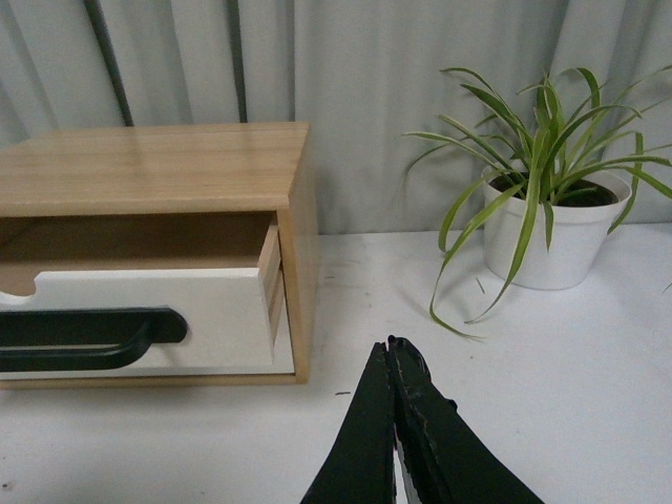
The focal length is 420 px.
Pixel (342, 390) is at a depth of 42 centimetres.
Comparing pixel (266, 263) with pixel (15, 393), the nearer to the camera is pixel (266, 263).
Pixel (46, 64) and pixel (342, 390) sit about 55 centimetres from each other.
